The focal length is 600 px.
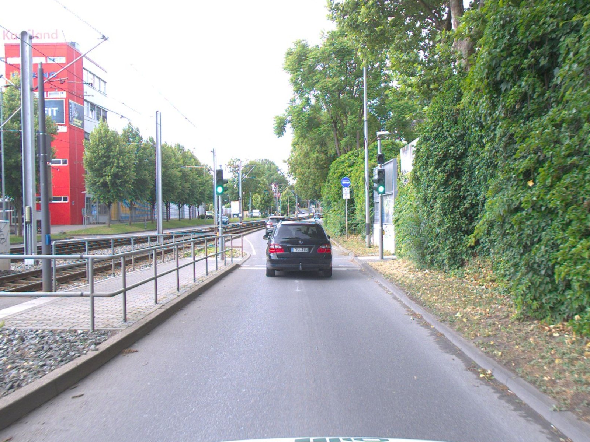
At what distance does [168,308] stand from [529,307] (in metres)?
5.36

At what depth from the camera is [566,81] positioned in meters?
6.21

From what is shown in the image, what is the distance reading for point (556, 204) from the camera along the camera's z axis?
20.2 ft

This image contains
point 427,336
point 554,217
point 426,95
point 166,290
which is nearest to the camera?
point 554,217

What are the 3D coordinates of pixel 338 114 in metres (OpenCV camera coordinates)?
(3.28, -7.62, 44.55)

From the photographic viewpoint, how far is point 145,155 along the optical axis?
79193 millimetres

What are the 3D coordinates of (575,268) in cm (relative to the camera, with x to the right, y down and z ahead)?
(285, 46, 599)

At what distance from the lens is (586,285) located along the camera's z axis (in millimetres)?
5908

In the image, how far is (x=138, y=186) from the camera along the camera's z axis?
261ft

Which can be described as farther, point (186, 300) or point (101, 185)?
point (101, 185)

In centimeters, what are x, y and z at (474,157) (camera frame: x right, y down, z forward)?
(382, -130, 1258)

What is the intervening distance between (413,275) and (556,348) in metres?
8.01

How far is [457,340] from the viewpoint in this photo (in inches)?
299

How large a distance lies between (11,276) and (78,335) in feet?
34.1

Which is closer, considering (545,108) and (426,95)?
(545,108)

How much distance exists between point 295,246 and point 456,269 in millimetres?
3999

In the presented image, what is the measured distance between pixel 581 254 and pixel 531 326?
172 centimetres

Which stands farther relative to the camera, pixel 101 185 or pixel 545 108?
pixel 101 185

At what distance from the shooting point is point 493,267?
11758 mm

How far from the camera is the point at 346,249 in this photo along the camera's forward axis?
27.6 meters

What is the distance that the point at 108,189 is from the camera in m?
70.7

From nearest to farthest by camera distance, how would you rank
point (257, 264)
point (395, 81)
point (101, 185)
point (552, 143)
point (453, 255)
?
point (552, 143) → point (453, 255) → point (395, 81) → point (257, 264) → point (101, 185)

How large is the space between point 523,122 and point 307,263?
8.20m
